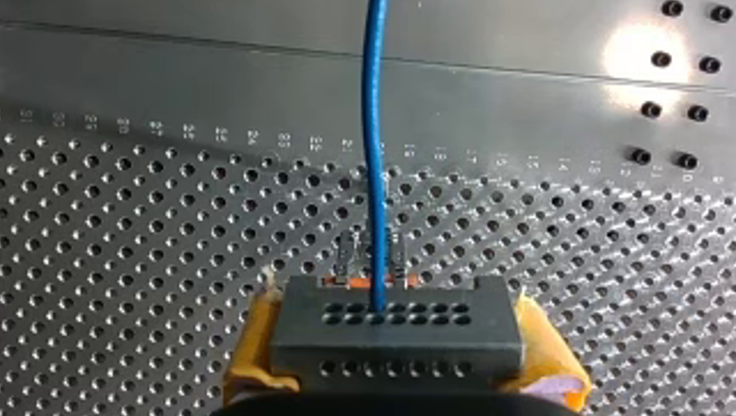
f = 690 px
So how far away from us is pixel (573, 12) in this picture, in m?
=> Around 0.414 meters
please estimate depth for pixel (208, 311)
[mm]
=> Around 474 millimeters
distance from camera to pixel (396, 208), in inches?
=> Around 17.8 inches
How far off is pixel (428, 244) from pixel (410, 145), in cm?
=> Around 7.0 centimeters
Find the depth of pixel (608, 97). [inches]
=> Around 16.9 inches
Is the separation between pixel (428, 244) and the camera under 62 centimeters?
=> Yes
